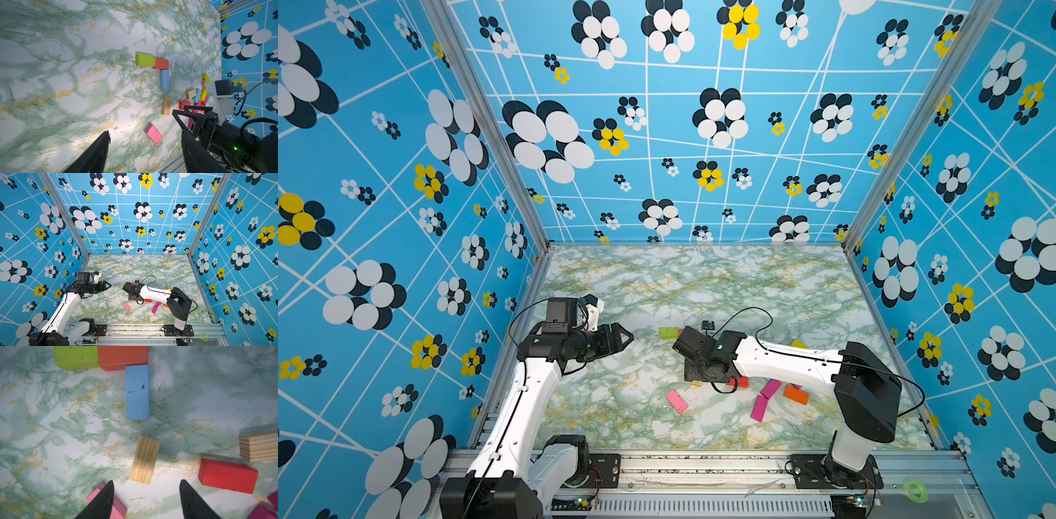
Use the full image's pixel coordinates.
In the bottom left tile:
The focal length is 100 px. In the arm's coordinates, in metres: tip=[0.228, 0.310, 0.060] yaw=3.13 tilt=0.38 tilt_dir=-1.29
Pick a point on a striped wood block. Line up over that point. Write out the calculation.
Striped wood block: pixel (258, 448)
Where the gripper would land: (148, 467)
Error right in the image ~ 0.132 m
Error up in the image ~ 0.030 m
Image right, in the arm's axes = (cos(yaw), sin(yaw)) = (cos(3.13), sin(3.13)) = (-1.000, 0.012)
Image up, in the arm's axes = (-sin(yaw), cos(yaw)) = (-0.012, -1.000)
Move = error right * image right + error up * image up = 0.132 * (-1.000, 0.012) + 0.030 * (-0.012, -1.000) = (-0.132, -0.028) m
New position = tip + move = (0.228, 0.310) + (-0.132, -0.028) = (0.096, 0.282) m
Distance to move = sqrt((-0.132)**2 + (-0.028)**2) = 0.135 m
Lined up before the move (within 0.02 m)? 0.135 >= 0.02, so no
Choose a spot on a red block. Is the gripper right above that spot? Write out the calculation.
Red block: pixel (228, 475)
Where the gripper would land: (148, 467)
Error right in the image ~ 0.100 m
Error up in the image ~ -0.004 m
Image right, in the arm's axes = (cos(yaw), sin(yaw)) = (cos(3.13), sin(3.13)) = (-1.000, 0.012)
Image up, in the arm's axes = (-sin(yaw), cos(yaw)) = (-0.012, -1.000)
Move = error right * image right + error up * image up = 0.100 * (-1.000, 0.012) + (-0.004) * (-0.012, -1.000) = (-0.100, 0.005) m
New position = tip + move = (0.228, 0.310) + (-0.100, 0.005) = (0.128, 0.315) m
Distance to move = sqrt((-0.100)**2 + 0.005**2) = 0.100 m
Lined up (within 0.02 m)? 0.100 >= 0.02, so no
